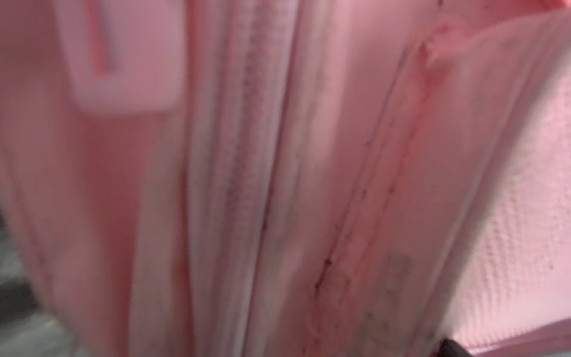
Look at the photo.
The distance between the lens and the spot at pixel (452, 329) is 3 inches.
The camera sees the spot at pixel (2, 250) at a depth of 4 inches.
The z-distance from the camera to the spot at pixel (479, 352) is 4 inches.
Along the camera's viewing axis, the spot at pixel (58, 329) is 4 inches out.
The spot at pixel (538, 222) lies at roughly 3 inches from the camera.
The distance of the spot at pixel (452, 329) from the spot at pixel (553, 233) is about 2 inches.
